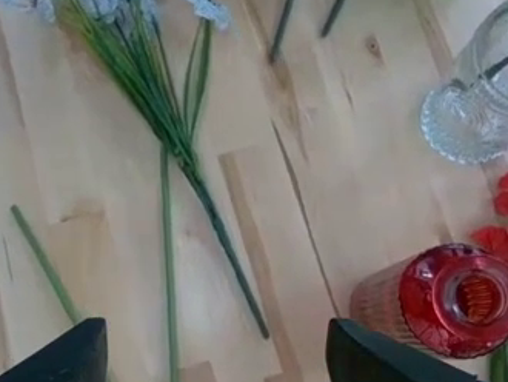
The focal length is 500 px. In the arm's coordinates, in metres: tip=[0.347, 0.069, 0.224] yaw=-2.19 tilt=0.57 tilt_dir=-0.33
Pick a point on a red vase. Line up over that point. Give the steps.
Red vase: pixel (450, 301)
Where the gripper would land: (260, 350)
Error right in the picture ≈ 0.079 m
Error up in the picture ≈ 0.018 m
Picture right, in the arm's axes = (cos(yaw), sin(yaw)) = (cos(-2.19), sin(-2.19)) = (-0.580, -0.814)
Picture up, in the arm's axes = (-sin(yaw), cos(yaw)) = (0.814, -0.580)
Move = error right × picture right + error up × picture up = 0.079 × (-0.580, -0.814) + 0.018 × (0.814, -0.580) = (-0.031, -0.075) m
New position = tip + move = (0.347, 0.069) + (-0.031, -0.075) = (0.316, -0.006) m
Length of the move = √((-0.031)² + (-0.075)²) = 0.081 m
Already lined up (within 0.02 m)? 0.081 ≥ 0.02, so no
